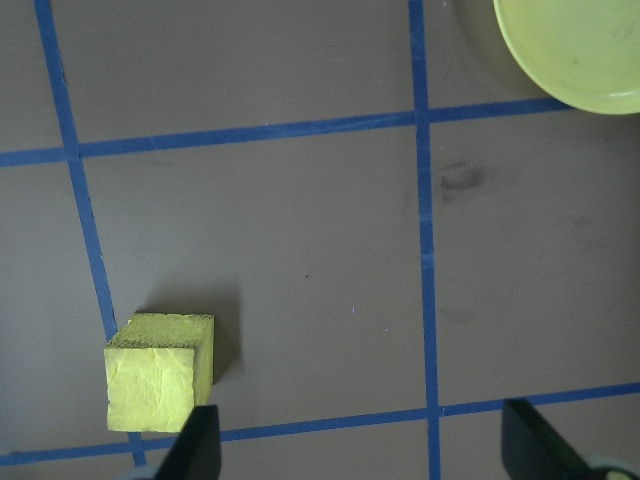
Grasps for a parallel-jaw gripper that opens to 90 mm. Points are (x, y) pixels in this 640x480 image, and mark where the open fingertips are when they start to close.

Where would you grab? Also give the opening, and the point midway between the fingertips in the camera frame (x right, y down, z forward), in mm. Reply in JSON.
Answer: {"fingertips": [[101, 364], [227, 374]], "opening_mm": 88, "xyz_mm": [-113, 92, 328]}

